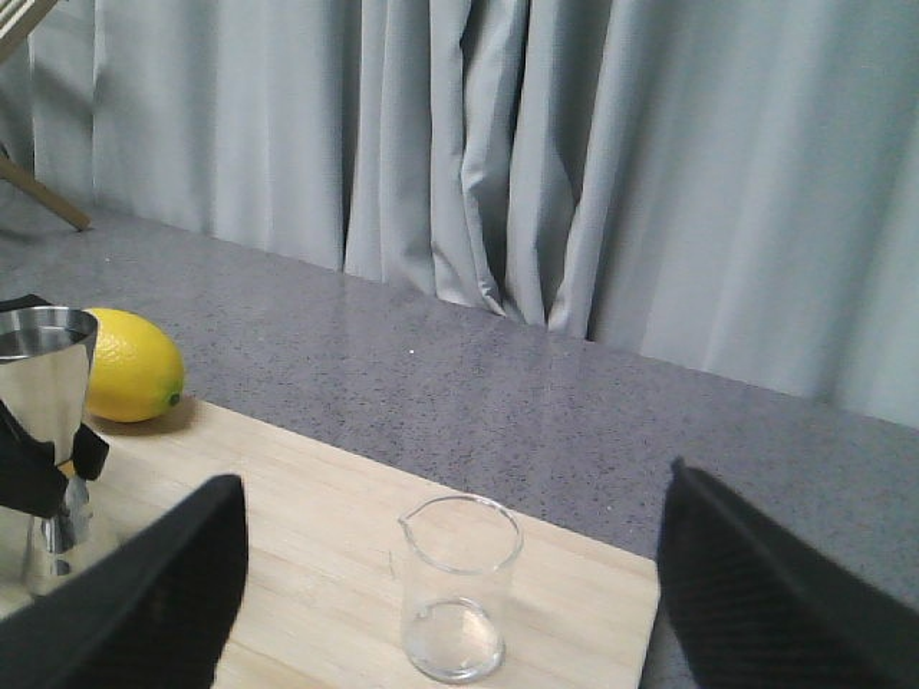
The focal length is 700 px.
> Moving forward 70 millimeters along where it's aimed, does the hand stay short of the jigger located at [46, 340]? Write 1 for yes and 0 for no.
1
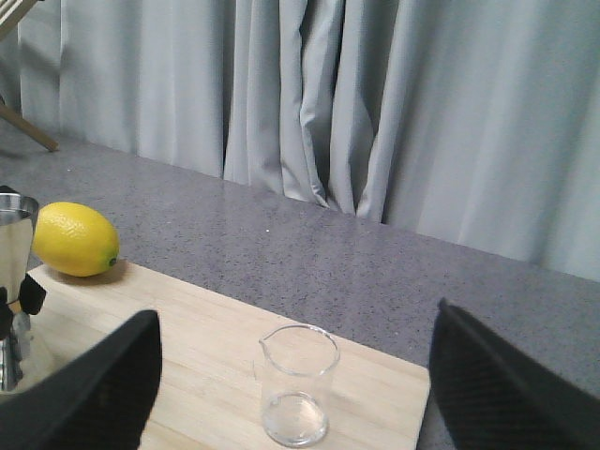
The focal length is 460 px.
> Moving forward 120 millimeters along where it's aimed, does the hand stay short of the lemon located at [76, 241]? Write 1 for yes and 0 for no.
1
